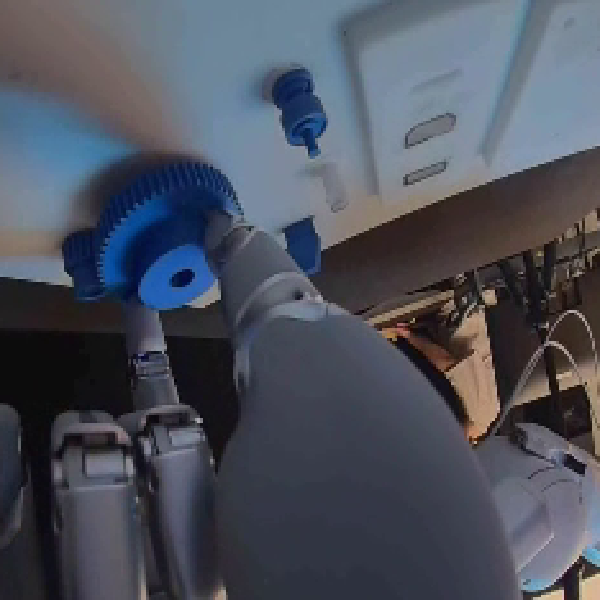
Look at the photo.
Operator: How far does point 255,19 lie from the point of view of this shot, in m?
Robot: 0.080
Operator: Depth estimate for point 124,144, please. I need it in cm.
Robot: 9.9
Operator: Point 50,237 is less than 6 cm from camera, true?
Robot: nope
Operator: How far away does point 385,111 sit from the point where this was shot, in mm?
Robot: 121
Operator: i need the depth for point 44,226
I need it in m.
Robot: 0.112
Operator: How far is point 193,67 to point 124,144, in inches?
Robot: 1.2
